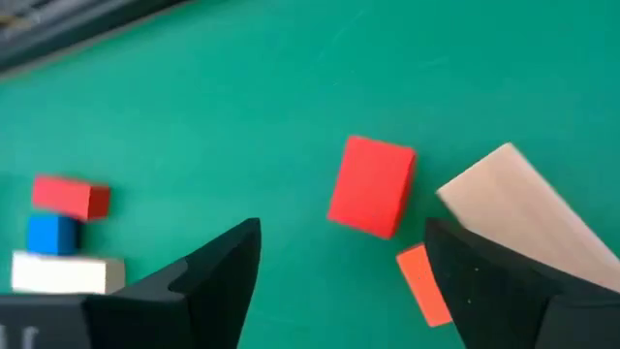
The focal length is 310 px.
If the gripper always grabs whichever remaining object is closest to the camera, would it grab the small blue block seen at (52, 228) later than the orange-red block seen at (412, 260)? yes
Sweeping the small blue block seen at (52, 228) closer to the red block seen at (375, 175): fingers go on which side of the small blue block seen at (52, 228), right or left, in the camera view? left
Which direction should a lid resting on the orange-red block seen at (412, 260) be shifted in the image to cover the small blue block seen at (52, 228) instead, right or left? left
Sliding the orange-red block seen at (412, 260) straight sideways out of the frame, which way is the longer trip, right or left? left
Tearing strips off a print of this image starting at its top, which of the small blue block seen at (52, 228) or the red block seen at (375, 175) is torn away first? the red block
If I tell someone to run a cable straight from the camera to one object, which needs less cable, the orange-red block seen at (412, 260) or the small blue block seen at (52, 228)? the orange-red block
